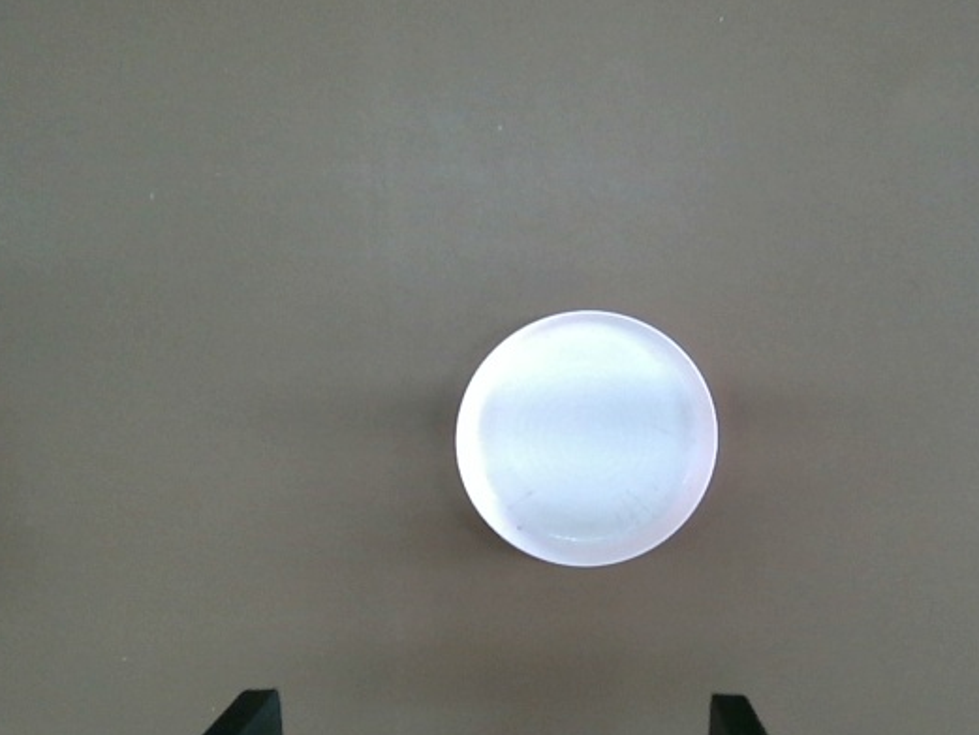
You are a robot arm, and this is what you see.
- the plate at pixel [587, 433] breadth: 0.184 metres
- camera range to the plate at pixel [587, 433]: 0.530 metres
